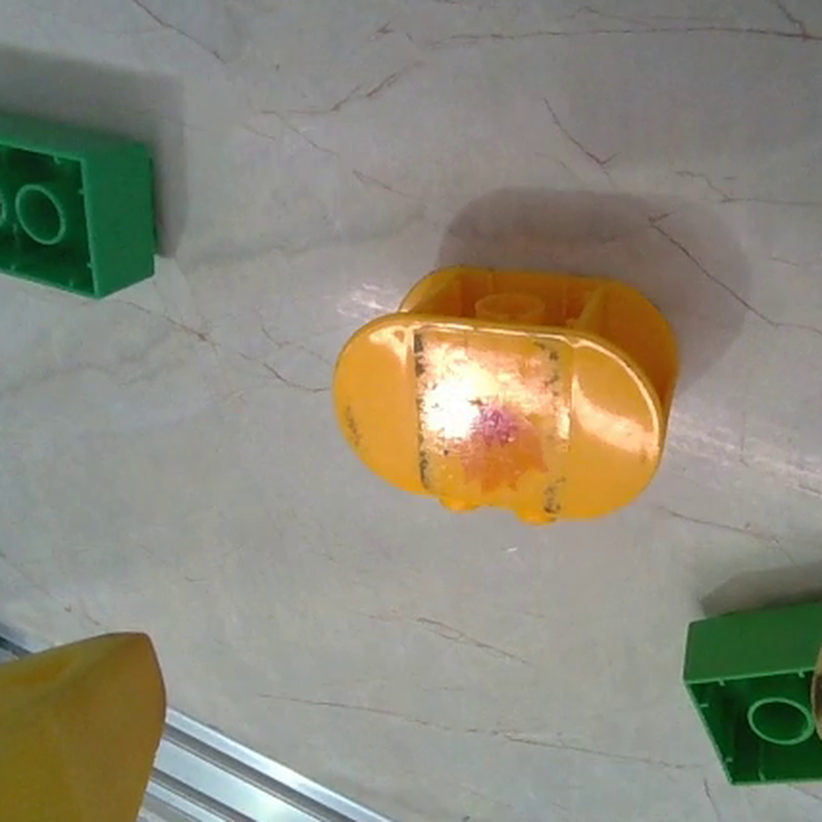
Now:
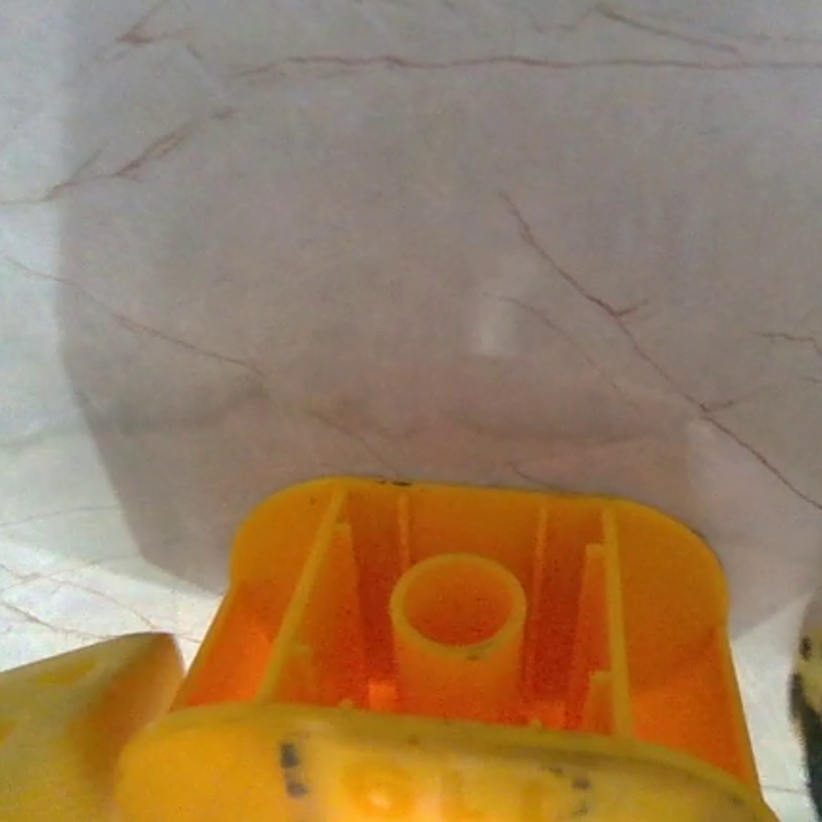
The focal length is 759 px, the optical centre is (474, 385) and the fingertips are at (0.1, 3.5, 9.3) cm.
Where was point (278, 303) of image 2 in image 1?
[434, 162]
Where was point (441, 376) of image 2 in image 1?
[513, 202]
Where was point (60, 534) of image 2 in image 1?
[305, 313]
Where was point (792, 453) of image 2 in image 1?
[702, 248]
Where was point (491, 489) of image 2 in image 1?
[538, 272]
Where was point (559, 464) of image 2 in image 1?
[576, 258]
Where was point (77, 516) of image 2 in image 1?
[316, 301]
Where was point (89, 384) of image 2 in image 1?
[336, 212]
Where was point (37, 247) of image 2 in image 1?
[324, 135]
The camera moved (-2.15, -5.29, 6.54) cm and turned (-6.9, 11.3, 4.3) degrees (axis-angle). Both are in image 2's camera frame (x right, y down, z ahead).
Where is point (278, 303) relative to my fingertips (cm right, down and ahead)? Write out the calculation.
Match in image 1: (434, 162)
Lens distortion: small
Corrected for the turn = (434, 162) rotated by (6.9, -11.3, -4.3) degrees = (253, 59)
Disparity in y = 59 - 303 = -244 px
Pixels from centre = 59 - 385 = -326 px
Depth = (focal length * move down - pixels from centre * move ahead) / disparity = (759 * (-5.29) - (-326) * 6.54) / (-244) = (-4015.11 - (-2132.04)) / (-244) = -1883.07 / (-244) = 7.7 cm
Right of the camera = (x - centre x) * depth / focal length = (278 - 474) * 7.7 / 759 = -2.0 cm
Down from the camera = (y - centre y) * depth / focal length = (303 - 385) * 7.7 / 759 = -0.8 cm
From the fingertips = (right, down, depth) - fingertips = (-2.0, -0.8, 7.7) - (0.1, 3.5, 9.3) = (-2.1, -4.3, -1.6) cm
Between the fingers? no
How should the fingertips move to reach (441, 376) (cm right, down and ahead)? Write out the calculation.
Match in image 1: (513, 202)
Lens distortion: small
Corrected for the turn = (513, 202) rotated by (6.9, -11.3, -4.3) degrees = (343, 102)
Disparity in y = 102 - 376 = -274 px
Pixels from centre = 102 - 385 = -283 px
Depth = (focal length * move down - pixels from centre * move ahead) / disparity = (759 * (-5.29) - (-283) * 6.54) / (-274) = (-4015.11 - (-1850.82)) / (-274) = -2164.29 / (-274) = 7.9 cm
Right of the camera = (x - centre x) * depth / focal length = (441 - 474) * 7.9 / 759 = -0.3 cm
Down from the camera = (y - centre y) * depth / focal length = (376 - 385) * 7.9 / 759 = -0.1 cm
From the fingertips = (right, down, depth) - fingertips = (-0.3, -0.1, 7.9) - (0.1, 3.5, 9.3) = (-0.4, -3.6, -1.4) cm
Between the fingers? no
